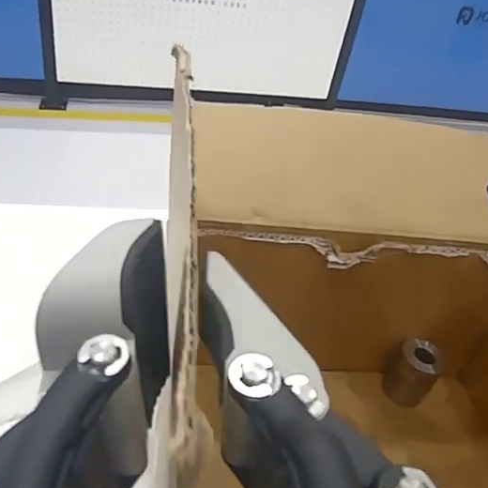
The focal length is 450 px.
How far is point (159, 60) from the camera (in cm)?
226.6
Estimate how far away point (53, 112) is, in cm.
228.1
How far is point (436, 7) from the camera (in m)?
2.15
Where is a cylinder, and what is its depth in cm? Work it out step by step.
Location: (418, 370)
Edges: (391, 399), (430, 342)
Span in the image = √((430 − 391)² + (399 − 342)²) = 69 px
True span ≈ 5.7 cm
Depth = focal length × true span ÷ span in the image = 450 × 5.7 ÷ 69 = 37.2 cm
